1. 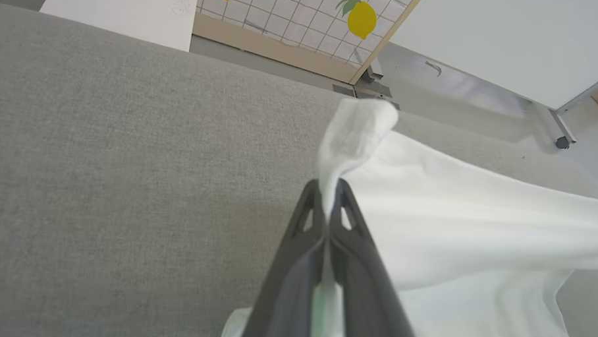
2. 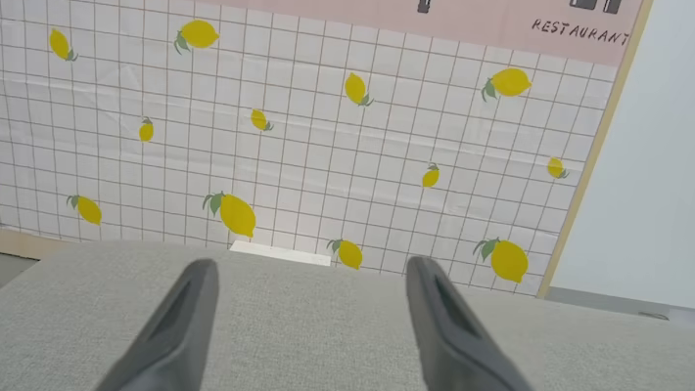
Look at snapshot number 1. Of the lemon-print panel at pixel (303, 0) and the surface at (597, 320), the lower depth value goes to the surface at (597, 320).
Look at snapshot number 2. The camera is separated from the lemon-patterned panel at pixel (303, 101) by 96.7 cm.
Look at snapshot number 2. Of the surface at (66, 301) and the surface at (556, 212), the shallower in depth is the surface at (66, 301).
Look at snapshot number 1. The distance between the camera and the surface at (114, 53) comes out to 25.9 cm.
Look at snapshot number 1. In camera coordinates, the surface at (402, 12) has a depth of 78.1 cm.
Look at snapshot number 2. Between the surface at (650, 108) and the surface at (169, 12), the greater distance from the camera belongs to the surface at (650, 108).
